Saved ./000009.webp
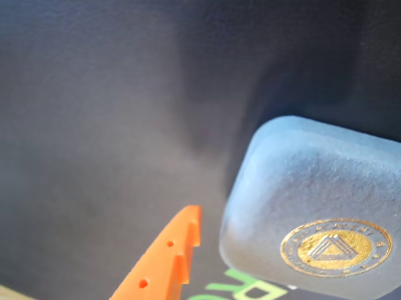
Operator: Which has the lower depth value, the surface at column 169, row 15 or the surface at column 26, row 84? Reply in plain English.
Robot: Should be the surface at column 169, row 15.
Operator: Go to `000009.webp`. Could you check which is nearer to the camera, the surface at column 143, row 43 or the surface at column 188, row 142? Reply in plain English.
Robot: It looks like the surface at column 143, row 43 is nearer.
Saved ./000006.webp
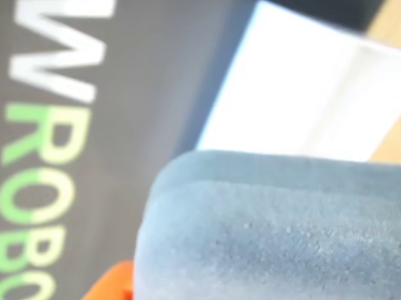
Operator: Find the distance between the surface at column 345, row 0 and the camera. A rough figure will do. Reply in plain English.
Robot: I'd estimate 34 centimeters.
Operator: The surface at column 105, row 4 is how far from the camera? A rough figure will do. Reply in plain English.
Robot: I'd estimate 22 centimeters.
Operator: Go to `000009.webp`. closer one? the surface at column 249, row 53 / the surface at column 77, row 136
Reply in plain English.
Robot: The surface at column 249, row 53 sits closer.
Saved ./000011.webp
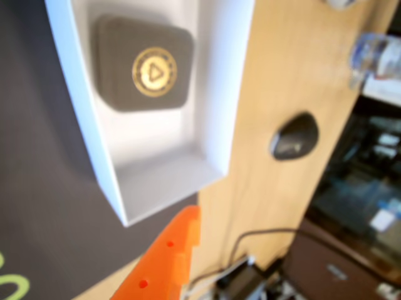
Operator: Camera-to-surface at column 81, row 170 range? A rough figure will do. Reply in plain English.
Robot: Its depth is about 22 centimeters.
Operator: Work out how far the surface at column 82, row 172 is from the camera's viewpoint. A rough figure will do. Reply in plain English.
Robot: I'd say 23 centimeters.
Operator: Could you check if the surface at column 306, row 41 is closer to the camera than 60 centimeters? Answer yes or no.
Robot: Yes
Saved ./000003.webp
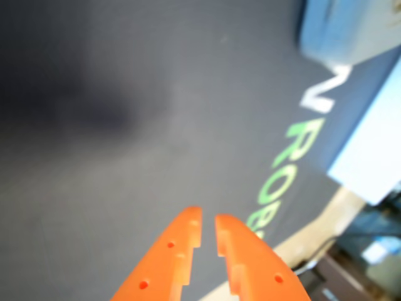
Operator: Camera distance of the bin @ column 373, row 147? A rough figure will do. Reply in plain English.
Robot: 29 centimeters, roughly.
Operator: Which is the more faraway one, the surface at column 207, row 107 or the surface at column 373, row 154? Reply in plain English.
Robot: That would be the surface at column 373, row 154.
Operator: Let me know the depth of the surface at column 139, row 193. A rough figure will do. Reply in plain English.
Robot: Somewhere near 15 centimeters.
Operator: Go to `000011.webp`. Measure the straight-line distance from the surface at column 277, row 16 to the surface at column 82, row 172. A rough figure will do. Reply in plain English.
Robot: Best guess: 42 centimeters.
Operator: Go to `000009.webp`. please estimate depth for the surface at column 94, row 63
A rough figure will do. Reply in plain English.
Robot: 10 centimeters or so.
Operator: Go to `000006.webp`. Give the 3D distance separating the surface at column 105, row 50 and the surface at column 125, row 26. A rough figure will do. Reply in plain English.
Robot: approx 3 centimeters
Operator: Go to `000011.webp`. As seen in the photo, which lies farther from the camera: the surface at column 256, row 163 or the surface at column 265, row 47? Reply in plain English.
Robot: The surface at column 256, row 163.
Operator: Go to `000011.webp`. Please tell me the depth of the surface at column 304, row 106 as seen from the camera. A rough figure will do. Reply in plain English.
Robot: About 43 centimeters.
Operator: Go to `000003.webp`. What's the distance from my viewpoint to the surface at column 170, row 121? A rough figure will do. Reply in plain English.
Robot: About 13 centimeters.
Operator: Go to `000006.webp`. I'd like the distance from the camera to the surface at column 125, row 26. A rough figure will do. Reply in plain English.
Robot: That's 24 centimeters.
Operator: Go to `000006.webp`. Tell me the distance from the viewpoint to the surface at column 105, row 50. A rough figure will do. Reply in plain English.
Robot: The camera is 23 centimeters from the surface at column 105, row 50.
